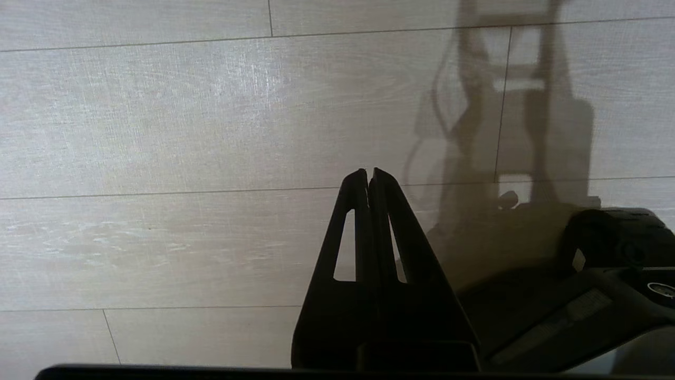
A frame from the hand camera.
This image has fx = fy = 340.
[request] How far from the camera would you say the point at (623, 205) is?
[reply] 47.7 centimeters.
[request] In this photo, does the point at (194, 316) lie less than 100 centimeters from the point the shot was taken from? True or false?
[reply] True.
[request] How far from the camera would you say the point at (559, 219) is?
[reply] 48.6 centimeters.
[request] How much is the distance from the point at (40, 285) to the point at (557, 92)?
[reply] 82.1 centimeters.
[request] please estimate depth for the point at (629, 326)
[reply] 26.0 centimeters.
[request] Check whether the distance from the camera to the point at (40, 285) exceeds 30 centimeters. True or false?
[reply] True.
